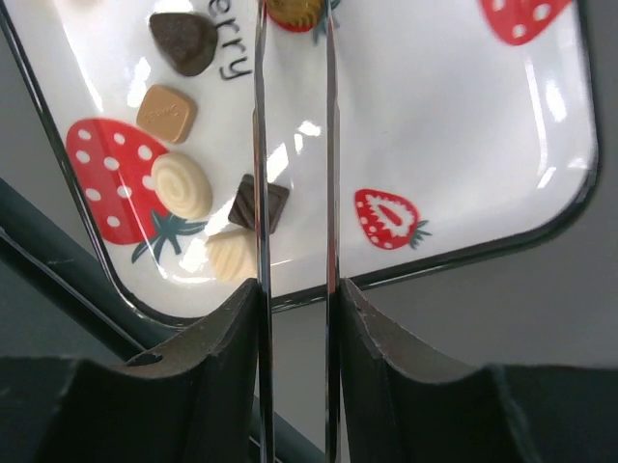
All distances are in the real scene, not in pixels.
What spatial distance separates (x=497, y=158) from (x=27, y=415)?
0.21 meters

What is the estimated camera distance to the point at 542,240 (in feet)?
0.64

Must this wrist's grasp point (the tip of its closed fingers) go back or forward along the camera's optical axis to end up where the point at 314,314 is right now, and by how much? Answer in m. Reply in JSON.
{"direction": "forward", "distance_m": 0.075}

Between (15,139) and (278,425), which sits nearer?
(15,139)

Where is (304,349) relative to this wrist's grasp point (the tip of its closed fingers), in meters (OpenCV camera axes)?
(0.001, 0.050, 0.081)

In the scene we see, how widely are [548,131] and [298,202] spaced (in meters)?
0.13

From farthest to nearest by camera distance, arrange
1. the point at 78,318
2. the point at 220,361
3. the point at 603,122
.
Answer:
the point at 78,318 > the point at 603,122 > the point at 220,361

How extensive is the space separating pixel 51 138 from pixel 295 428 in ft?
0.73

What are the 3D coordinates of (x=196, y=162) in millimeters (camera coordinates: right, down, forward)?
(-61, -39, 205)

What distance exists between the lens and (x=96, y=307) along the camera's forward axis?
0.24 m

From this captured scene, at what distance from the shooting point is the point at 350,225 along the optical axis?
20.8cm

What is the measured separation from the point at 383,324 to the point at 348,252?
0.11 meters

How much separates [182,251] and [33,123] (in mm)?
109

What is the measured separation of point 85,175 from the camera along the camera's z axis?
20.1 cm

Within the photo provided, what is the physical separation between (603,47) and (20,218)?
1.100ft

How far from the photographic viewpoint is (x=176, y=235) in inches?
8.44

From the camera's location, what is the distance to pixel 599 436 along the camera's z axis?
0.03 metres

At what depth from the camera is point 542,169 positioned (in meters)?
0.19

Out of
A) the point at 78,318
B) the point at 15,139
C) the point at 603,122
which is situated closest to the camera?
the point at 603,122

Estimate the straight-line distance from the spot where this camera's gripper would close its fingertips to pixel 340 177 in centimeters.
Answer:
7.7

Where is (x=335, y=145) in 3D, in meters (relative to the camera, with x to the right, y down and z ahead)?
(0.014, -0.047, 0.199)

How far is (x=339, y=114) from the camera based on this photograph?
19.6 cm

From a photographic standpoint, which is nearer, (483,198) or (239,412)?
(239,412)

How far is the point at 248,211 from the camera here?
0.20 metres

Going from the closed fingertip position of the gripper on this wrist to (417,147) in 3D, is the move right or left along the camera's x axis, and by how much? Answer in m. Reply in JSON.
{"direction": "right", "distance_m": 0.061}

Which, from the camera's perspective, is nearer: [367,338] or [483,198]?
[367,338]

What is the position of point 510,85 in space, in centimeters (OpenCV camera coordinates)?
(10.1, -7.5, 18.8)
